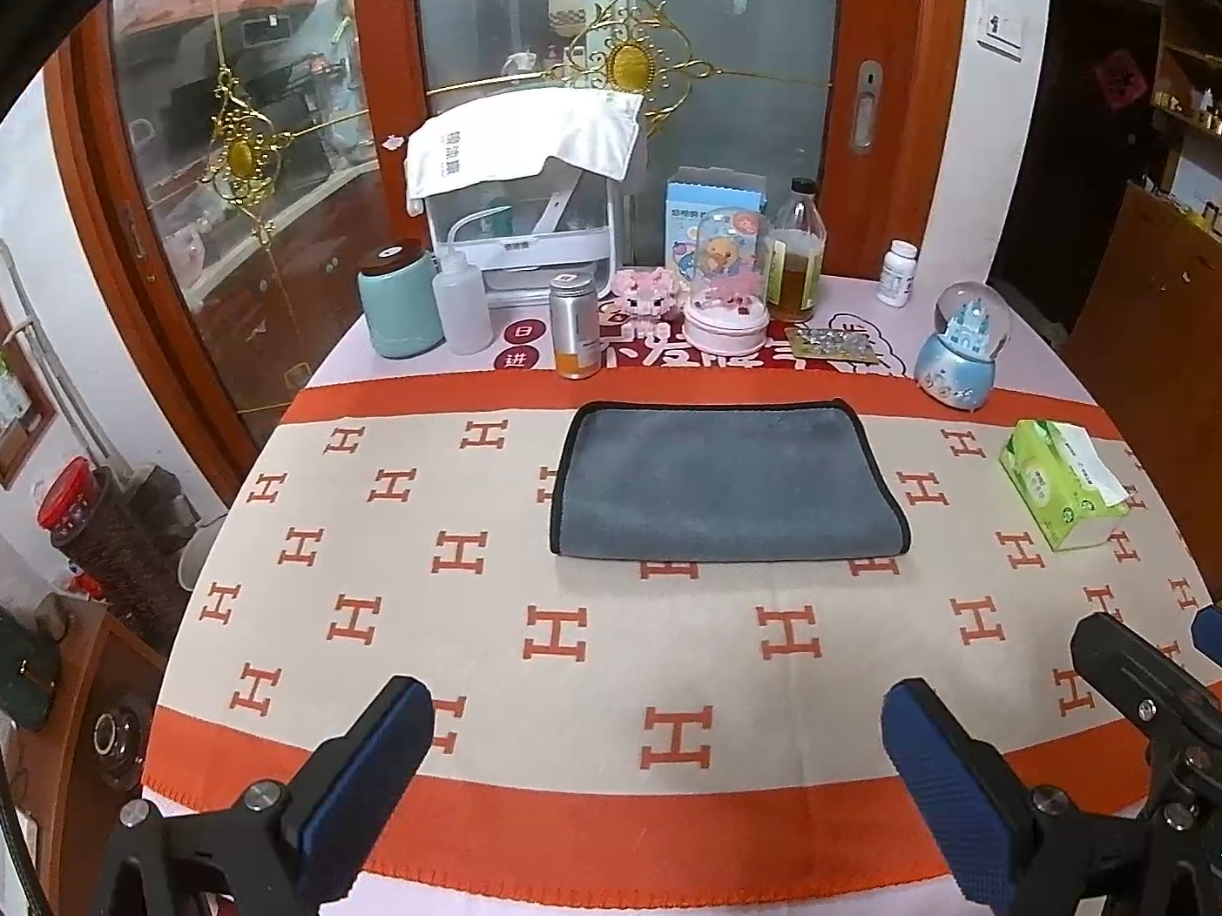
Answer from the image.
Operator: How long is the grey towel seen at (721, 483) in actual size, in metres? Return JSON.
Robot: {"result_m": 0.297}
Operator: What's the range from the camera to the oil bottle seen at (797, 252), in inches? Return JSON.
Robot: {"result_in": 23.3}
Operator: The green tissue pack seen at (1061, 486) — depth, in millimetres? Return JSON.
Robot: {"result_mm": 414}
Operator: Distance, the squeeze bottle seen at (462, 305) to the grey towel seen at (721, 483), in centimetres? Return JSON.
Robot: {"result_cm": 38.5}
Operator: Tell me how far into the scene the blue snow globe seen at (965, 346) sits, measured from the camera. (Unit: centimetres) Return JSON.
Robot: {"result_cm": 52.3}
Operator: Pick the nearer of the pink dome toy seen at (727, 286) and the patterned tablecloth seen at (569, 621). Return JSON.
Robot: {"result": "patterned tablecloth"}
